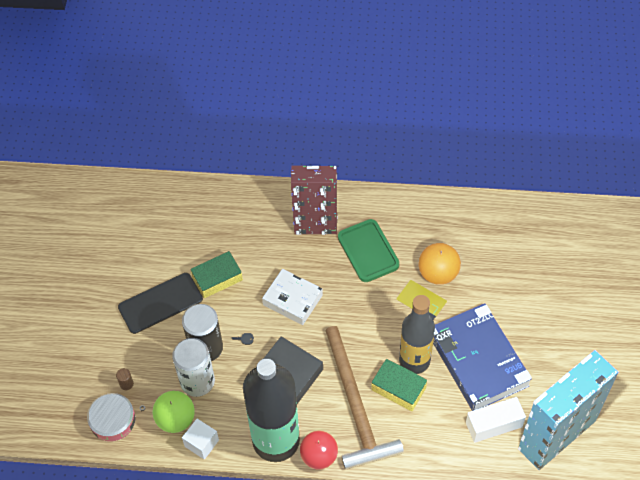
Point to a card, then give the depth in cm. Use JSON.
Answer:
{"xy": [419, 289], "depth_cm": 232.1}

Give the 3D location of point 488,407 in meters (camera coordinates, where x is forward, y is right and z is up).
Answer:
(2.138, 0.306, -0.304)

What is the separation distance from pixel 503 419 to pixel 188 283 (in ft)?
2.20

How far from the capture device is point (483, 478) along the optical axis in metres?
2.12

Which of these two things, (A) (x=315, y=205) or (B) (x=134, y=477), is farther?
(B) (x=134, y=477)

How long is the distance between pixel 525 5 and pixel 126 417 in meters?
2.26

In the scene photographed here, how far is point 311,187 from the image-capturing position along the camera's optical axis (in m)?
2.25

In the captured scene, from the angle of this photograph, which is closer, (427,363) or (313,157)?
(427,363)

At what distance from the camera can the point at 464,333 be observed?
7.321 feet

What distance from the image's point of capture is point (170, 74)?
3.73 metres

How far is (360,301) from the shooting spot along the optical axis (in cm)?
231.1

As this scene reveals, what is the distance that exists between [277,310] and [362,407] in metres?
0.27

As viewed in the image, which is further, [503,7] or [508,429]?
[503,7]

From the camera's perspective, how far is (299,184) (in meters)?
2.24

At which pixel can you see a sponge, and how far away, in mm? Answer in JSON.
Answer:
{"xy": [216, 274], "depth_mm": 2308}

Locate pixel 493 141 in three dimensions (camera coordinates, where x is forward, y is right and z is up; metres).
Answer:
(3.567, 0.526, 0.299)

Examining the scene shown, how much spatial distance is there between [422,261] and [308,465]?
461mm

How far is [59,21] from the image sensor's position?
12.639ft

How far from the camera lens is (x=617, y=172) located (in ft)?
11.48
